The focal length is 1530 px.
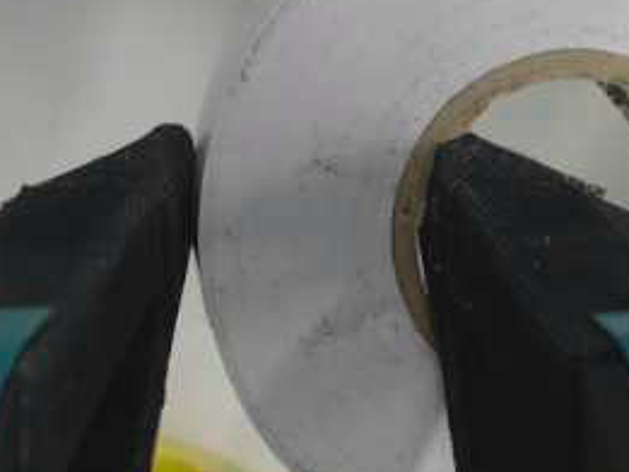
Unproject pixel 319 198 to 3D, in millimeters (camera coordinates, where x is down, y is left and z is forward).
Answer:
(-3, 0, 132)

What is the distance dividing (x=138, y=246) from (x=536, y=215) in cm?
2.9

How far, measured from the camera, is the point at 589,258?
10.0 cm

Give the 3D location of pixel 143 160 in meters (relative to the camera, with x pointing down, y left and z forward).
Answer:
(-0.006, 0.014, 0.129)

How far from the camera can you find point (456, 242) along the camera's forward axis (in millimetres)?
118

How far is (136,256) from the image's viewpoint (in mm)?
113

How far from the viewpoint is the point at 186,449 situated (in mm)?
211

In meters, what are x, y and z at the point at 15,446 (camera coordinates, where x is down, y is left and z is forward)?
(0.011, 0.016, 0.082)

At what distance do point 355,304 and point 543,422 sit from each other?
42 mm

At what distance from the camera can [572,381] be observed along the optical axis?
8.5 centimetres

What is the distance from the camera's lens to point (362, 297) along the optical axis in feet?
0.439

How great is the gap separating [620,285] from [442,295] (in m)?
0.034

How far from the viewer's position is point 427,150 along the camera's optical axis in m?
0.132

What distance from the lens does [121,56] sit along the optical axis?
0.215 m

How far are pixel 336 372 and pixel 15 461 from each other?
0.056 m

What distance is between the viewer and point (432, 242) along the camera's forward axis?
0.424 feet

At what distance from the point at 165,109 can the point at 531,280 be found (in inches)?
4.96
